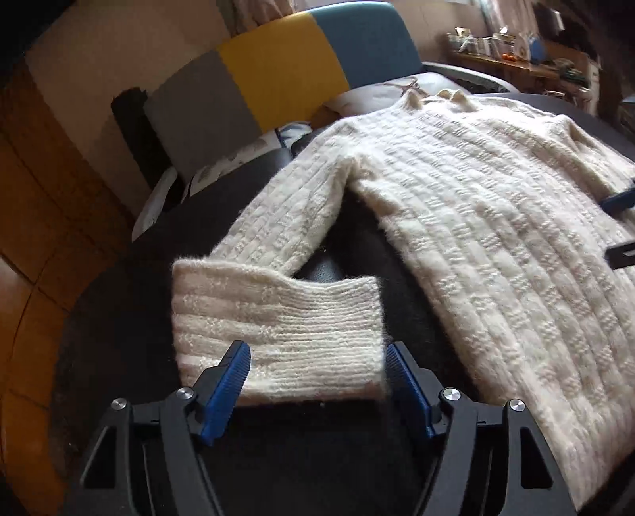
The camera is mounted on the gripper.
Query: What is the distance between the surface at (468, 292) and the surface at (247, 407), measured point to point? [centimeters] Spell it out.
Result: Sixteen centimetres.
Query: Of the surface at (311, 444) and the surface at (206, 232), is the latter farther from the camera?
Result: Yes.
Query: For this image, is the surface at (416, 235) less than 10 centimetres away from the camera?
Result: No.
Query: what is distance of the surface at (247, 407) to the camera
[centimeters] Spell it out.
Result: Fourteen centimetres.
Query: Depth reading at the surface at (241, 84)? [centimeters] Spell it out.
Result: Sixty-six centimetres.
Query: What's the distance from my viewpoint to the surface at (468, 292)? [centimeters] Spell it out.
Result: Twelve centimetres.
